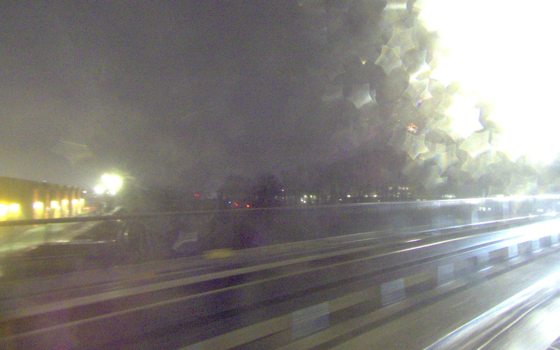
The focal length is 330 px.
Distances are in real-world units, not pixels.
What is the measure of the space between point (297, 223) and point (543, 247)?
553cm

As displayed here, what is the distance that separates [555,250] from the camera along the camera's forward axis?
7.00m

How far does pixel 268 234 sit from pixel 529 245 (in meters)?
74.1

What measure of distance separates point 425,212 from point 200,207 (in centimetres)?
677

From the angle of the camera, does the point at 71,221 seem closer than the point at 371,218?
Yes

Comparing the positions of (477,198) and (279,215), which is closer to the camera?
(279,215)

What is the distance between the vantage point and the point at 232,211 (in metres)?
5.73

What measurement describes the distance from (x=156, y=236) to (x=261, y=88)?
3331 inches

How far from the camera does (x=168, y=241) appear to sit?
70.9 m

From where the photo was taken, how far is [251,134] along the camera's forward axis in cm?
224

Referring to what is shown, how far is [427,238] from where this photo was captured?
28.3 ft

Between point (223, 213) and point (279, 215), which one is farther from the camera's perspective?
point (279, 215)

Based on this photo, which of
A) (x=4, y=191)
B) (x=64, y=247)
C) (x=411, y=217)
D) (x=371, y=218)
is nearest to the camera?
(x=371, y=218)

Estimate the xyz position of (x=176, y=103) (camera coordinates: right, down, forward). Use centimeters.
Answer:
(-50, -33, 164)

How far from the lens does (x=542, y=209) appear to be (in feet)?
47.2

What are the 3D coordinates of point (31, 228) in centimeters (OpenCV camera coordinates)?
(-293, 60, 404)

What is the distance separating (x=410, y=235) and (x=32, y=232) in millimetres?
8547

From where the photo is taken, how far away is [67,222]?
4.34 meters

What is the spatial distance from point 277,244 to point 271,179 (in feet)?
46.2

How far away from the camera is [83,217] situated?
172 inches

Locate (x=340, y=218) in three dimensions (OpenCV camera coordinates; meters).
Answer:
(1.39, 0.95, 7.51)

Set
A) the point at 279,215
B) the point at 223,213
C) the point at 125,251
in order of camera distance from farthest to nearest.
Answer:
the point at 125,251
the point at 279,215
the point at 223,213

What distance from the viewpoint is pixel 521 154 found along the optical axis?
14.2 metres
